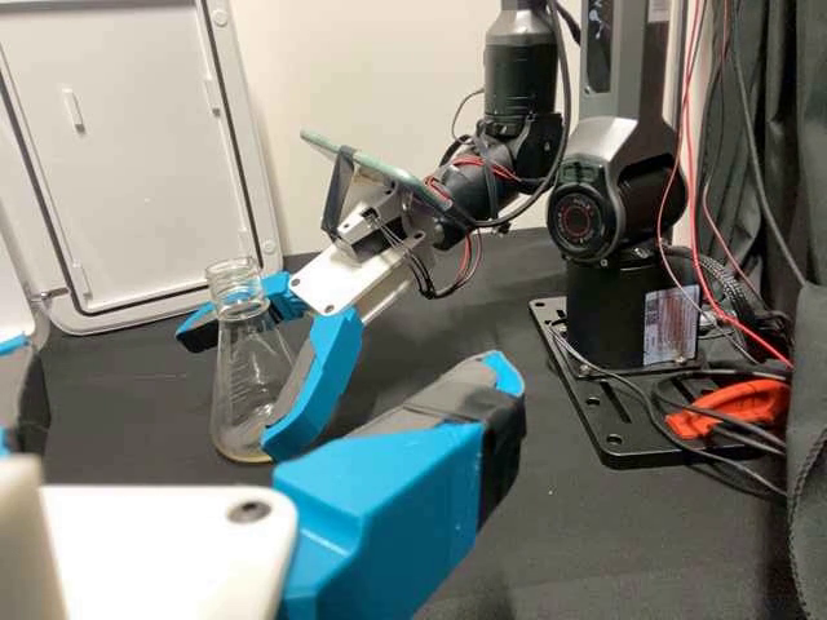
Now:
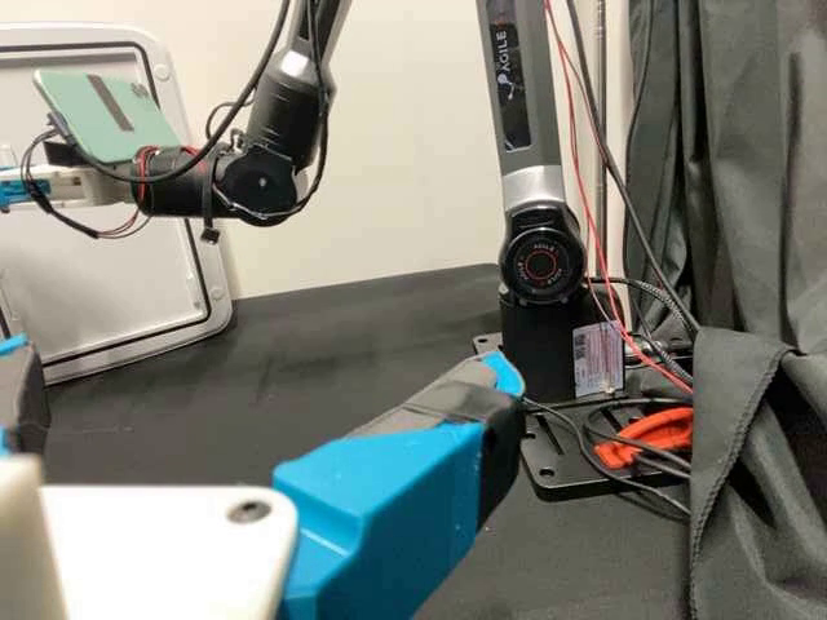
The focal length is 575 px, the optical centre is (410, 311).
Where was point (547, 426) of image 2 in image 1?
[612, 393]
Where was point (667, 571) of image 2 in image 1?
[747, 547]
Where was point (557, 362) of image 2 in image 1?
[626, 328]
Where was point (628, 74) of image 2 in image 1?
[708, 26]
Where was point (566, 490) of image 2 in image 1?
[634, 458]
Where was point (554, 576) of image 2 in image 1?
[624, 545]
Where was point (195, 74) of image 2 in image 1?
[251, 21]
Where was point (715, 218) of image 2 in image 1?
[795, 185]
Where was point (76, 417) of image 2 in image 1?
[133, 363]
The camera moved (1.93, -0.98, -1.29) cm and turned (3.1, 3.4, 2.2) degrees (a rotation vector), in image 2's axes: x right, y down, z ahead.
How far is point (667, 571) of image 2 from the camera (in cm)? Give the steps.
Match in image 1: (747, 547)
Lens distortion: small
Without the rotation = (747, 547) rotated by (-3.1, -3.4, -2.2) degrees = (719, 563)
Disparity in x = 719 - 667 = 52 px
Pixels from centre = 719 - 410 = 309 px
Depth = (focal length * move right - pixels from centre * move ahead) / disparity = (575 * 1.93 - 309 * (-1.29)) / 52 = (1109.75 - (-398.61)) / 52 = 1508.36 / 52 = 29.0 cm
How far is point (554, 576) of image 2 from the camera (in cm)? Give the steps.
Match in image 1: (624, 545)
Lens distortion: small
Without the rotation = (624, 545) rotated by (-3.1, -3.4, -2.2) degrees = (600, 569)
Disparity in x = 600 - 554 = 46 px
Pixels from centre = 600 - 410 = 190 px
Depth = (focal length * move right - pixels from centre * move ahead) / disparity = (575 * 1.93 - 190 * (-1.29)) / 46 = (1109.75 - (-245.1)) / 46 = 1354.85 / 46 = 29.5 cm
